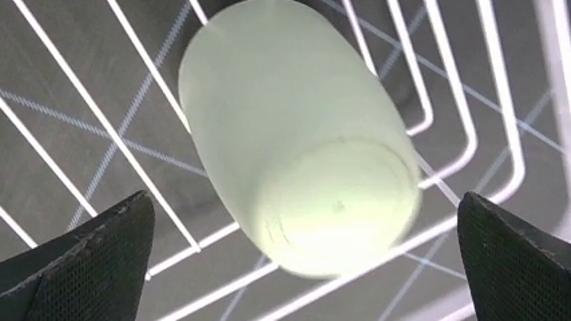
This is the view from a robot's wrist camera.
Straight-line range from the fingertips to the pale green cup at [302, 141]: 19 mm.
